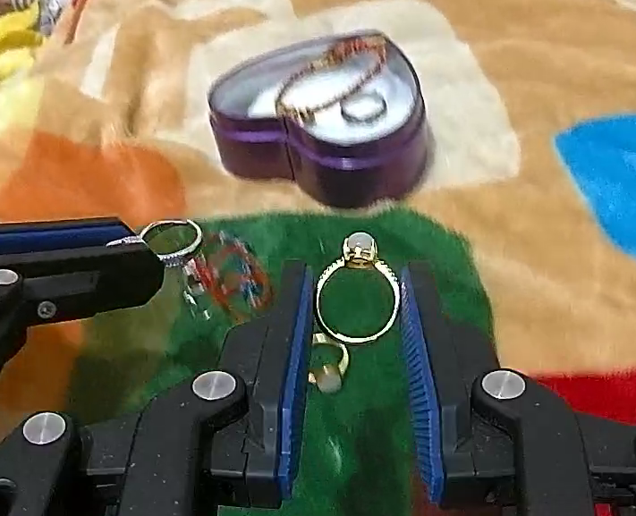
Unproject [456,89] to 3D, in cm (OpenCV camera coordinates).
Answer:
(7.2, -8.6, 27.2)

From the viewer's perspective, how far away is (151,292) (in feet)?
0.496

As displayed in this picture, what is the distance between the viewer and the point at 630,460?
67 millimetres

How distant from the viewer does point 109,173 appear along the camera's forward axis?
255 millimetres

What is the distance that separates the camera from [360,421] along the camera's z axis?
173 millimetres

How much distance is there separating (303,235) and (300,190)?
1.12 inches

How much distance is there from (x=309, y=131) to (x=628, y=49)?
198mm

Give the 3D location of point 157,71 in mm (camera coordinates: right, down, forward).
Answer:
(-101, -113, 320)

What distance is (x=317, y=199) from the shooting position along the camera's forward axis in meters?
0.238

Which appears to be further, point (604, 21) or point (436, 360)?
point (604, 21)

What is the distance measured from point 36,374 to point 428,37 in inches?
10.72

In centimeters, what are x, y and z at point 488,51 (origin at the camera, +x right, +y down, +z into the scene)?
(9.6, -11.3, 28.4)

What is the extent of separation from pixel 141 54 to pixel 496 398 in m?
0.325

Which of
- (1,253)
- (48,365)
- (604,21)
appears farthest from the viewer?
(604,21)

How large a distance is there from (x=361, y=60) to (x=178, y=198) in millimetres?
114

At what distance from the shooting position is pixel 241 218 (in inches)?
9.40

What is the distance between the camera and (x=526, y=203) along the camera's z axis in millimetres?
215

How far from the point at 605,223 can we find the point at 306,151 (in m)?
0.125

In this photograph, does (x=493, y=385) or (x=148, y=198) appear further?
(x=148, y=198)

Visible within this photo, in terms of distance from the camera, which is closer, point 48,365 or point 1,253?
point 1,253

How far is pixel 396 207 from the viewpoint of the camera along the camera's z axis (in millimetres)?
219

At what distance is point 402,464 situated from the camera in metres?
0.163

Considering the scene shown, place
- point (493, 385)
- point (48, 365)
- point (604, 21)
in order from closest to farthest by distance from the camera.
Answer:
point (493, 385)
point (48, 365)
point (604, 21)
